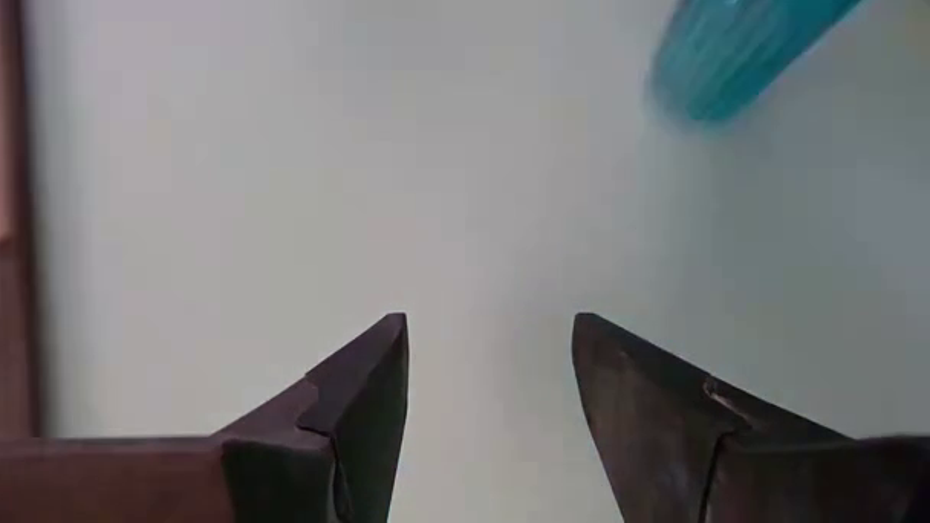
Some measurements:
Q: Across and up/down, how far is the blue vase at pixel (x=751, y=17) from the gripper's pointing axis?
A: right: 3.9 inches; up: 2.9 inches
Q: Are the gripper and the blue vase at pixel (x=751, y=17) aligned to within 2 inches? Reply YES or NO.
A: NO
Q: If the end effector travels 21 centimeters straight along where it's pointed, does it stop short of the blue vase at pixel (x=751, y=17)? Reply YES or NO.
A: NO
